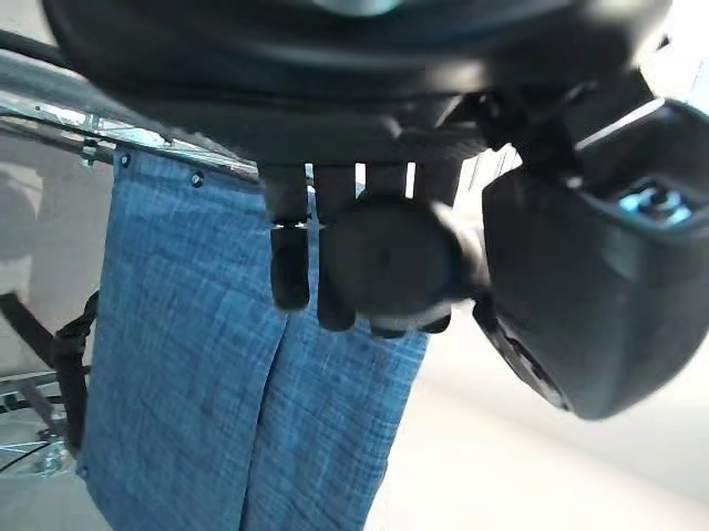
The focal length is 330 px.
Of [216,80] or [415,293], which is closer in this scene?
[216,80]

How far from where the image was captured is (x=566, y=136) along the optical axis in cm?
5.2

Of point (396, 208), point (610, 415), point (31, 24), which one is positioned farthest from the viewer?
point (31, 24)

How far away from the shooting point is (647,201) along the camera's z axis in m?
0.047

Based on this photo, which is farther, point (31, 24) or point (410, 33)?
point (31, 24)

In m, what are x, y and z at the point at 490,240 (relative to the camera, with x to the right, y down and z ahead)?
(0.026, -0.007, 0.072)

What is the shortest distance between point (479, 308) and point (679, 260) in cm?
4.9

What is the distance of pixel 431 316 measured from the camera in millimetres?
91

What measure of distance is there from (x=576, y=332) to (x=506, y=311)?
15 mm

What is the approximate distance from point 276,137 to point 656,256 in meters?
0.065

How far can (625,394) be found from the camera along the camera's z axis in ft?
0.203

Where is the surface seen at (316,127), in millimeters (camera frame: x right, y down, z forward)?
(-10, -27, 61)

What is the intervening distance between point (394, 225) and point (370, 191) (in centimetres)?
2.4

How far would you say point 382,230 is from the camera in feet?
0.321

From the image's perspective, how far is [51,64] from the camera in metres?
0.222

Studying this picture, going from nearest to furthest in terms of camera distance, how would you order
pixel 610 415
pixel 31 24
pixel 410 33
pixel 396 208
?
pixel 410 33 < pixel 610 415 < pixel 396 208 < pixel 31 24

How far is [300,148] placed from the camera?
73mm

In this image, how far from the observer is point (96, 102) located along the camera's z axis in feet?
0.789

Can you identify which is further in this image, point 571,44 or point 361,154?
point 361,154

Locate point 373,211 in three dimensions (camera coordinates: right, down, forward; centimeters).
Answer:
(0.1, -2.0, 10.4)

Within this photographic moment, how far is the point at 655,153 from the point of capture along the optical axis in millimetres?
48

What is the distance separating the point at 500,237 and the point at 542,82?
2.8cm
